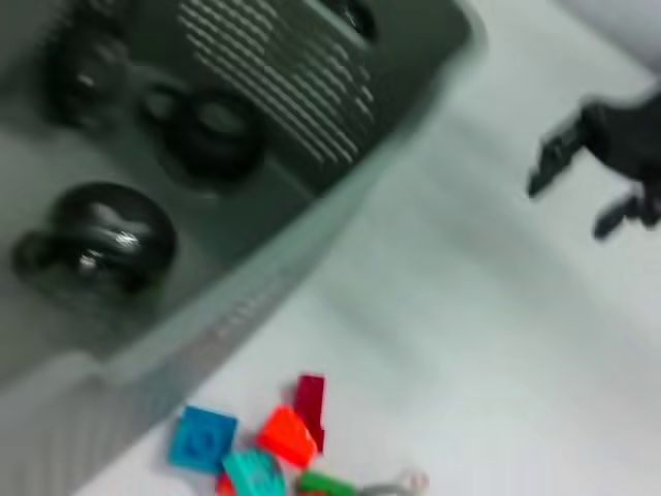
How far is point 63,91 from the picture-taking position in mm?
426

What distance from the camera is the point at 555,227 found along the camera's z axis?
22.12 inches

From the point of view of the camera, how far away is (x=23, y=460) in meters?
0.205

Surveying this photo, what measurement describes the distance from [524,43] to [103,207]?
1.864ft

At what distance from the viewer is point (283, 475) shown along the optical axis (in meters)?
0.359

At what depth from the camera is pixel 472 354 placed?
45.3cm

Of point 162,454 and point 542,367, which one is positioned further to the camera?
point 542,367

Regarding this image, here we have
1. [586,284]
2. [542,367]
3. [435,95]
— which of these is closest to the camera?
[435,95]

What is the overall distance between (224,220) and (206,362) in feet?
0.495

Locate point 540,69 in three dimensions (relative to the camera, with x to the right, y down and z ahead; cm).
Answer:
(24.2, -20.4, 70.9)

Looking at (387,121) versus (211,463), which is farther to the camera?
(387,121)

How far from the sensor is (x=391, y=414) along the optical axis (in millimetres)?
405

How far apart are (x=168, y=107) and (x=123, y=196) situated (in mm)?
123

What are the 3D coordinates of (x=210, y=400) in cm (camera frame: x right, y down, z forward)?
(-6.7, 8.8, 37.2)

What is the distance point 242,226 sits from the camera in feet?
1.474

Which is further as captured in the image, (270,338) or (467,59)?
(270,338)

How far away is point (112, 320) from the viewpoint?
37.7 centimetres

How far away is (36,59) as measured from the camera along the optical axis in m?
0.440

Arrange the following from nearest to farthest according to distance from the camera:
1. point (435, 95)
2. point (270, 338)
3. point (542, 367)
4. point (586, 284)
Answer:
point (435, 95), point (270, 338), point (542, 367), point (586, 284)

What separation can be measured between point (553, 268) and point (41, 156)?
1.324 ft

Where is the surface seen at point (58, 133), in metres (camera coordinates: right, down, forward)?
(-0.185, -0.082, 0.442)

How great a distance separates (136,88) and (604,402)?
0.423 meters

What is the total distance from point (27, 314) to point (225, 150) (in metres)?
0.161
